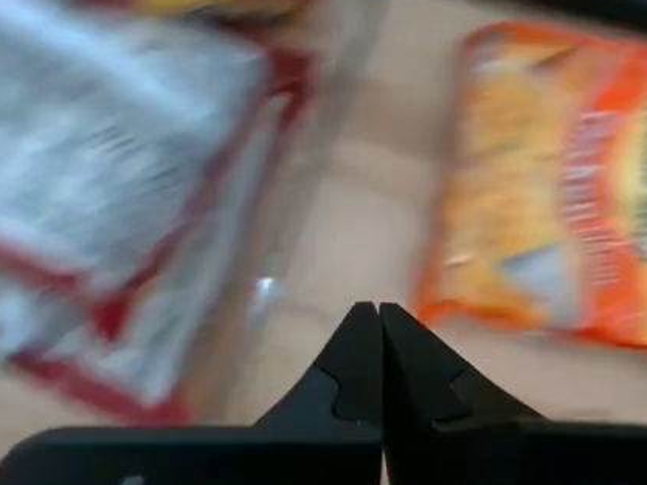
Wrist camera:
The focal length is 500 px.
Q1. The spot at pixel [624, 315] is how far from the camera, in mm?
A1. 175 millimeters.

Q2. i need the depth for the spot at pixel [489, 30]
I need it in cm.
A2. 21.3 centimeters.

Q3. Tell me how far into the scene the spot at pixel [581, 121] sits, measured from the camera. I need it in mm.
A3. 198 millimeters.

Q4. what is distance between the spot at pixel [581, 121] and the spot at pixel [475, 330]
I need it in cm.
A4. 9.4 centimeters.

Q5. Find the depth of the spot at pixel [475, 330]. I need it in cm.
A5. 18.3 centimeters.

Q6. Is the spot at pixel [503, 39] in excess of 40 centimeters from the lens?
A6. Nope.

